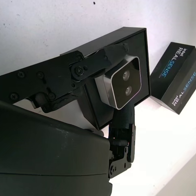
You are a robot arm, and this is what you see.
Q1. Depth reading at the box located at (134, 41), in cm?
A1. 16.2 centimetres, roughly.

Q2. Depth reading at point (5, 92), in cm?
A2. 6.9 centimetres, roughly.

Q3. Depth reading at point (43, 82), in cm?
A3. 8.1 centimetres, roughly.

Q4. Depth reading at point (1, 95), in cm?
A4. 6.8 centimetres, roughly.

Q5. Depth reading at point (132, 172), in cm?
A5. 39.5 centimetres, roughly.

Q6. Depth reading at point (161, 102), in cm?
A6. 26.3 centimetres, roughly.

